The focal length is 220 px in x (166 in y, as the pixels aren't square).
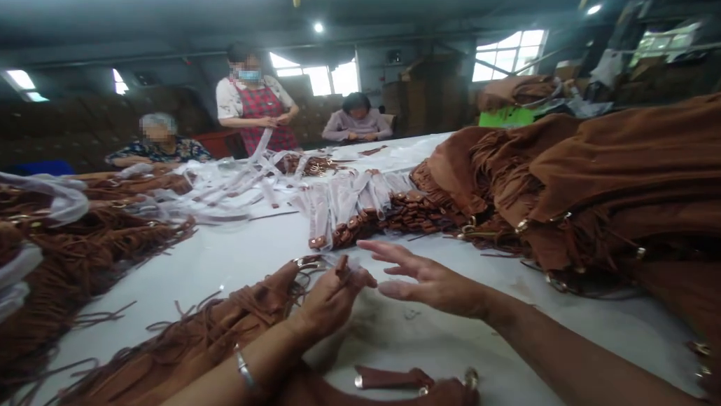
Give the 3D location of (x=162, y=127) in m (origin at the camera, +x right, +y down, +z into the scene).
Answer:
(-1.460, -0.736, 1.495)

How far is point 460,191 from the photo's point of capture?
49.4 cm

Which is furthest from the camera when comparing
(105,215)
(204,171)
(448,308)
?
(204,171)

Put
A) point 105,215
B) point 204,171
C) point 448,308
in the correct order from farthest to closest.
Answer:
point 204,171 > point 105,215 > point 448,308

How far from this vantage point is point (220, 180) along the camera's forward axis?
3.208 ft

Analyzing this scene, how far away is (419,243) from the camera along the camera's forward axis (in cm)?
49.1

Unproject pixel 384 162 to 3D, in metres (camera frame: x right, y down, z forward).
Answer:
(0.114, -0.267, 1.069)

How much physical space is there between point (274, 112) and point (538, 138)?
5.247ft

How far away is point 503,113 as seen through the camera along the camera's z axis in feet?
4.931

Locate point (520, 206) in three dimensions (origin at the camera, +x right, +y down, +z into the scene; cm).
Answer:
(26.3, 0.5, 38.7)

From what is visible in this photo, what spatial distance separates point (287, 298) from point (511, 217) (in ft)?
1.310

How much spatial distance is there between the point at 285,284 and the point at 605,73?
2272 millimetres

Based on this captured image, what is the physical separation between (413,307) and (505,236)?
9.54 inches

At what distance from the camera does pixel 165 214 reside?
0.677 meters

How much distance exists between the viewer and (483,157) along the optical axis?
51.0cm

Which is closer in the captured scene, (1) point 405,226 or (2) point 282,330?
(2) point 282,330

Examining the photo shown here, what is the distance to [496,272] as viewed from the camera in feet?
1.325

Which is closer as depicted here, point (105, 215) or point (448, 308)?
point (448, 308)

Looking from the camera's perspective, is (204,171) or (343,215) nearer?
(343,215)

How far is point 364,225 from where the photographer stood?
48.6 cm

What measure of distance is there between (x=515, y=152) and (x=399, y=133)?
5.625 meters

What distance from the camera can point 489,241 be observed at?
46.0 centimetres

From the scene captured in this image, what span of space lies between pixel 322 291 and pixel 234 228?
1.551 feet
